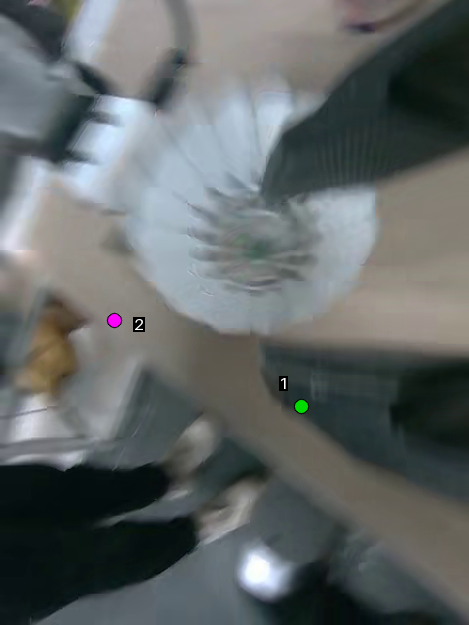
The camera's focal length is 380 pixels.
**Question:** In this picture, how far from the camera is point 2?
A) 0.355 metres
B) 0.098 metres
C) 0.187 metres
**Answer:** A

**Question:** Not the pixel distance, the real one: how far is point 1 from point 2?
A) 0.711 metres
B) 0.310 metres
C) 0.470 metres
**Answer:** B

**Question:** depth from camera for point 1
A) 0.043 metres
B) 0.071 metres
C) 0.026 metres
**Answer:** B

